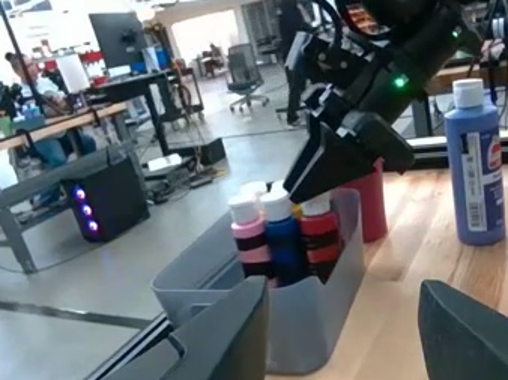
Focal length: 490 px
The bin at pixel (202,274) — left of the gripper or not? Write 1 for yes and 0 for no.
1
how much do we shift the wrist sideways to center the fingers on the white bottle cap at pixel (242,203)
left: 6.8 centimeters
How far is the red-labelled bottle at pixel (319,221) in front of your fingers, counting only the direction they point?
30.8 centimeters
Tell me how much farther the gripper must advance to line up with the white bottle cap at pixel (242,203).
33.7 centimeters
Given the gripper's current pointing direction, how far ahead of the fingertips is the bin at pixel (202,274)?
31.5 centimeters
